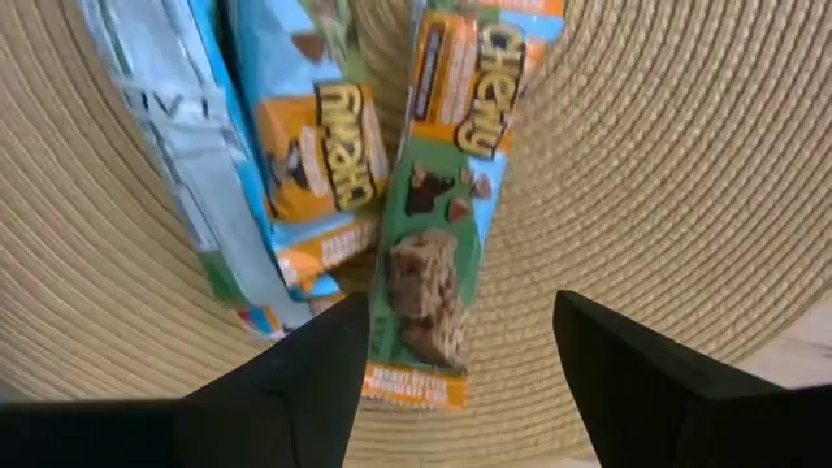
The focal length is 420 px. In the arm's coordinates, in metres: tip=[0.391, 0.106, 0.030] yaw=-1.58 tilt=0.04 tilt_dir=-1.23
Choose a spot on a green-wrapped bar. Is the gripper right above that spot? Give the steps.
Green-wrapped bar: at (434, 222)
Spot straight below the gripper: (453, 278)
Gap right in the image: about -0.006 m
Gap up in the image: about 0.018 m
Image right, in the arm's axes = (cos(yaw), sin(yaw)) = (cos(-1.58), sin(-1.58)) = (-0.009, -1.000)
Image up, in the arm's axes = (-sin(yaw), cos(yaw)) = (1.000, -0.009)
Move = gap right * image right + gap up * image up = -0.006 * (-0.009, -1.000) + 0.018 * (1.000, -0.009) = (0.018, 0.006) m
New position = tip + move = (0.391, 0.106) + (0.018, 0.006) = (0.409, 0.112) m
Distance to move = sqrt(0.018^2 + 0.006^2) = 0.019 m
Lined up (within 0.02 m)? 0.019 < 0.02, so yes
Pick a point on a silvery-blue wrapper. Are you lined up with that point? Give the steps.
Silvery-blue wrapper: at (164, 130)
Spot straight below the gripper: (453, 278)
Gap right in the image: about -0.071 m
Gap up in the image: about 0.044 m
Image right, in the arm's axes = (cos(yaw), sin(yaw)) = (cos(-1.58), sin(-1.58)) = (-0.009, -1.000)
Image up, in the arm's axes = (-sin(yaw), cos(yaw)) = (1.000, -0.009)
Move = gap right * image right + gap up * image up = -0.071 * (-0.009, -1.000) + 0.044 * (1.000, -0.009) = (0.045, 0.071) m
New position = tip + move = (0.391, 0.106) + (0.045, 0.071) = (0.436, 0.177) m
Distance to move = sqrt(0.045^2 + 0.071^2) = 0.084 m
Lined up (within 0.02 m)? 0.084 >= 0.02, so no
